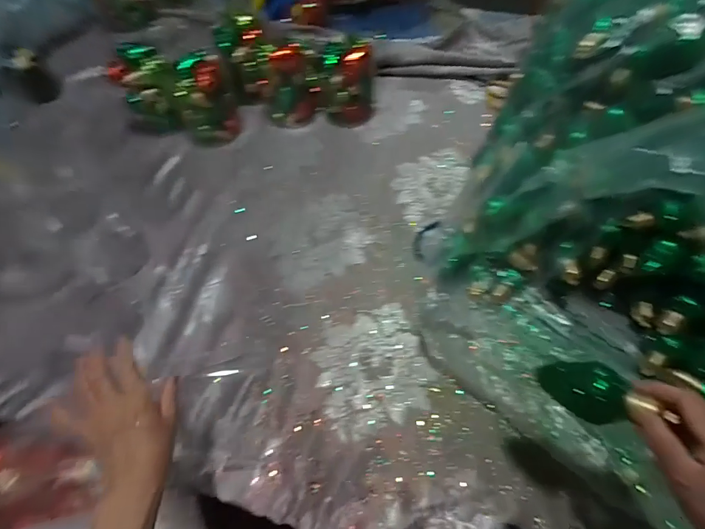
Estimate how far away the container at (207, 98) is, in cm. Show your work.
Edge pixels: (190, 52), (219, 144)
Actual size ≈ 19.9 cm
Apparent size = √((219 − 190)² + (144 − 52)²) = 96 px
Focal length ≈ 390 px
Depth = focal length × actual size / apparent size = 390 × 19.9 / 96 = 80.8 cm
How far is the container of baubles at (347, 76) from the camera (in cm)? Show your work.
Edge pixels: (348, 38), (353, 126)
Actual size ≈ 18.0 cm
Apparent size = √((353 − 348)² + (126 − 38)²) = 88 px
Depth = focal length × actual size / apparent size = 390 × 18.0 / 88 = 79.8 cm
